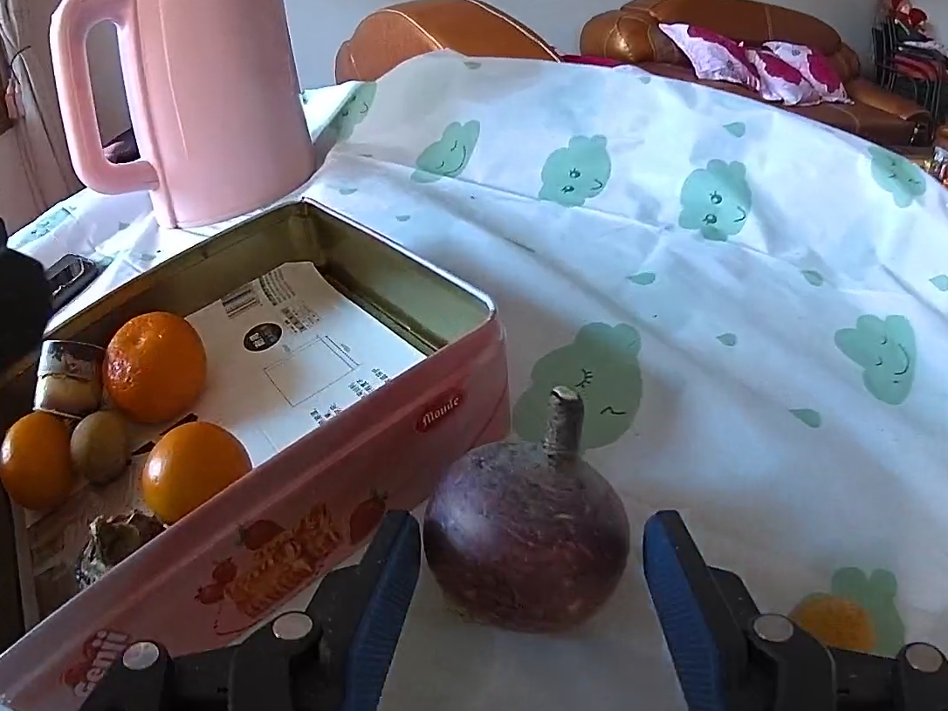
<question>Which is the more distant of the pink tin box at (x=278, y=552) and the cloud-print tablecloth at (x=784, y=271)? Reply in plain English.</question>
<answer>Of the pink tin box at (x=278, y=552) and the cloud-print tablecloth at (x=784, y=271), the camera is farther from the cloud-print tablecloth.</answer>
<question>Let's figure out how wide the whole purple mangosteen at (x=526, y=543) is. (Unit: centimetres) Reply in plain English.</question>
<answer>The true width of the whole purple mangosteen at (x=526, y=543) is 4.6 cm.</answer>
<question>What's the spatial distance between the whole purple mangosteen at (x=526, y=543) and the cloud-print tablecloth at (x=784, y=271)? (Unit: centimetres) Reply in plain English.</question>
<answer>Between the whole purple mangosteen at (x=526, y=543) and the cloud-print tablecloth at (x=784, y=271), the distance is 22.6 cm.</answer>
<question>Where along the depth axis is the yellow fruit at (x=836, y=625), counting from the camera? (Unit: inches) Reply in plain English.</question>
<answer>The z-distance from the camera to the yellow fruit at (x=836, y=625) is 4.3 in.</answer>
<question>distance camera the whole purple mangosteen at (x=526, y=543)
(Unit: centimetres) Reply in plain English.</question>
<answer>The whole purple mangosteen at (x=526, y=543) lies at roughly 10.9 cm from the camera.</answer>
